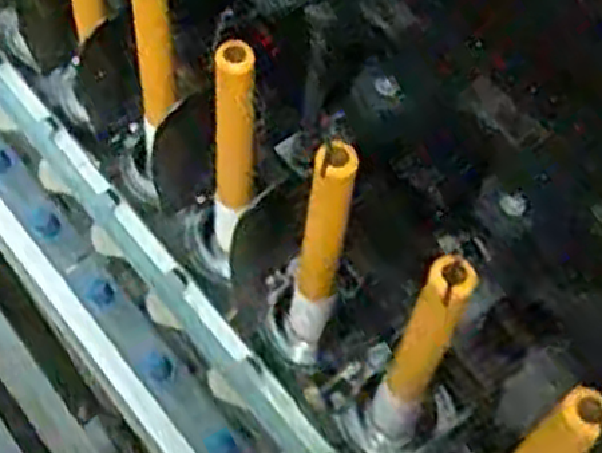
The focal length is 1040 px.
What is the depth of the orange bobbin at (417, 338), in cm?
51.4
